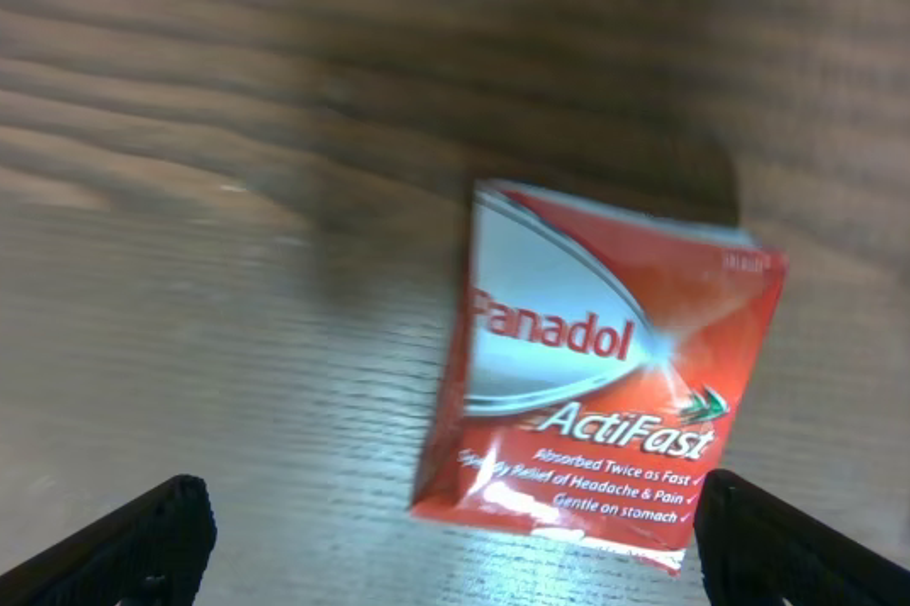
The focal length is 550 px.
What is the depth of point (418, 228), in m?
0.154
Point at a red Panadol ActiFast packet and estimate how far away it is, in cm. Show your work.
Position in the image: (606, 399)
Endpoints: (563, 539), (633, 214)
Size in pixels = sqrt((633 - 563)^2 + (539 - 214)^2) = 332 px
Physical size: about 7.8 cm
Distance from the camera = focal length * physical size / size in pixels = 550 * 7.8 / 332 = 12.9 cm
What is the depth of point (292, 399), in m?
0.167
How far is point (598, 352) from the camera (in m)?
0.121
